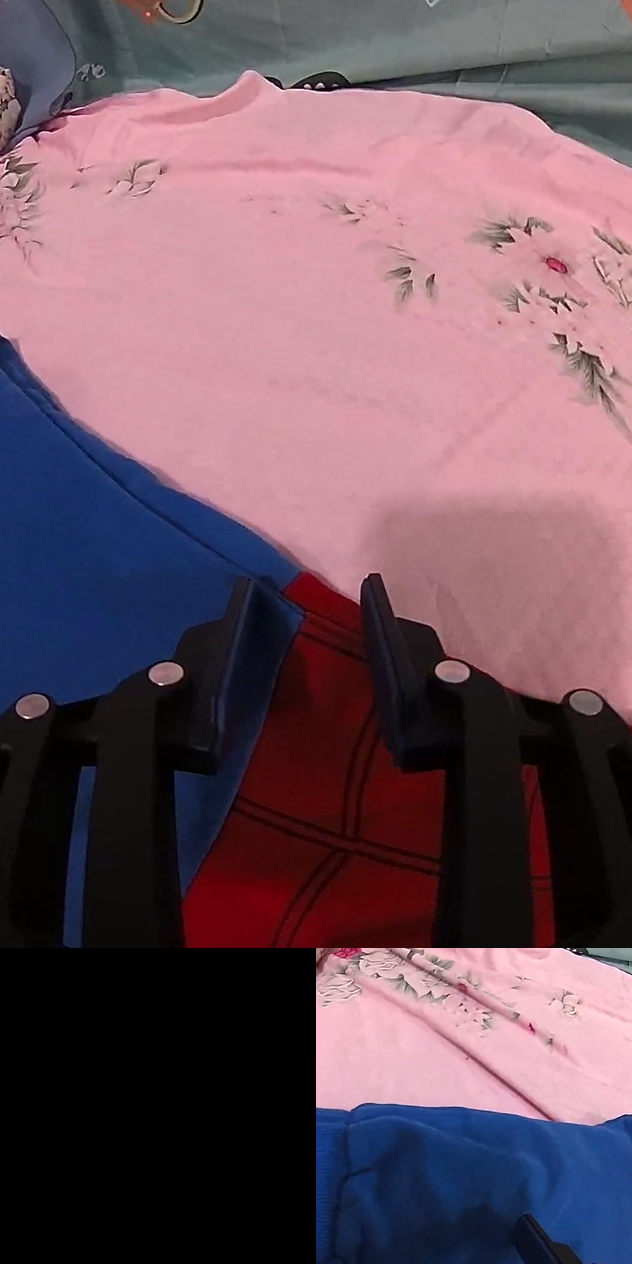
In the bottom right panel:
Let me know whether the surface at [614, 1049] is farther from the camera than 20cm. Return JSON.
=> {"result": true}
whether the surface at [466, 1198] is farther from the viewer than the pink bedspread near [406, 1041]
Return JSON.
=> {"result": false}
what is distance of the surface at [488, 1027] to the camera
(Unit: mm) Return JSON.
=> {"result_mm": 255}
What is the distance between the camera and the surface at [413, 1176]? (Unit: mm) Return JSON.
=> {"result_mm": 110}
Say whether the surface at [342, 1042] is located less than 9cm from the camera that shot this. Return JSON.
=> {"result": false}
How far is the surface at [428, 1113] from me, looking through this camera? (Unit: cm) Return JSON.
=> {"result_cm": 13.8}
